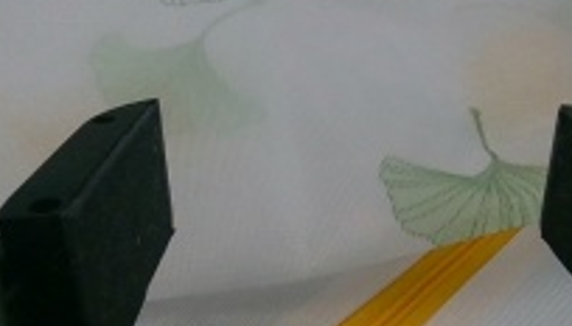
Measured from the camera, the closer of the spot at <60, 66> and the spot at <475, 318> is the spot at <475, 318>.
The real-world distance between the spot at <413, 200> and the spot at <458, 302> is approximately 0.029 metres.
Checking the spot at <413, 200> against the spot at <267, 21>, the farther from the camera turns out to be the spot at <267, 21>.
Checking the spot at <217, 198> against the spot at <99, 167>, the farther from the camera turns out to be the spot at <217, 198>.
